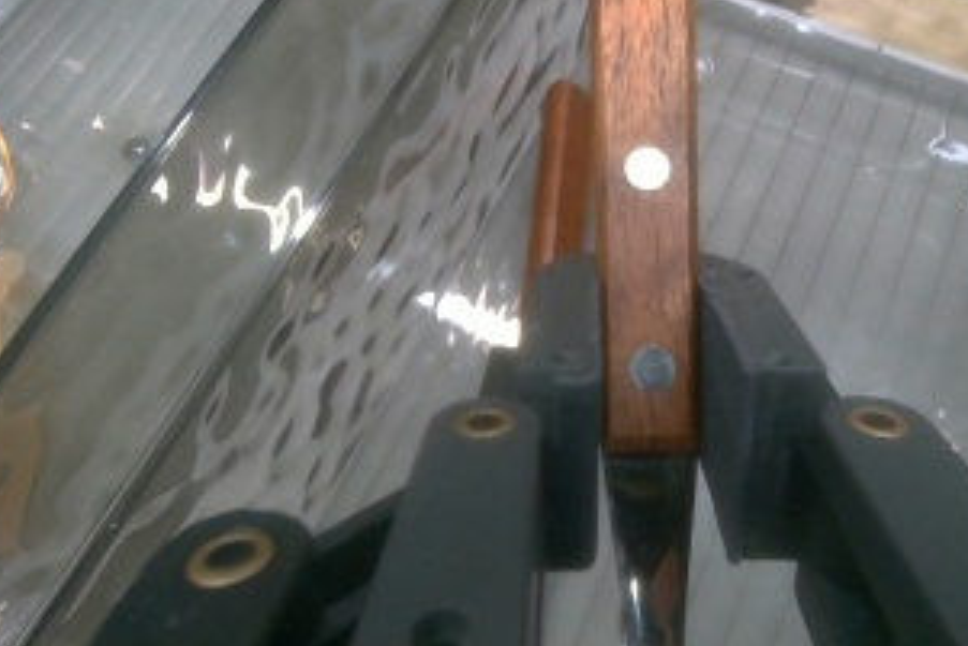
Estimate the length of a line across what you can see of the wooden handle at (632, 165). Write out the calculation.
Real span ≈ 1.2 cm
Endpoints: (599, 166), (693, 164)
Apparent span = √((693 − 599)² + (166 − 164)²) = 94 px
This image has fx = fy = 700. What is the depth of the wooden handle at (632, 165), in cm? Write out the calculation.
Distance = focal length × real span ÷ apparent span = 700 × 1.2 ÷ 94 = 8.9 cm
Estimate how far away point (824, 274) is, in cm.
19.1
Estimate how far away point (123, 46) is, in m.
0.23
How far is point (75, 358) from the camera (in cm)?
12.2
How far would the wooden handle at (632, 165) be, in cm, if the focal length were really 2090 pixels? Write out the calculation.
Distance = focal length × real span ÷ apparent span = 2090 × 1.2 ÷ 94 = 26.7 cm
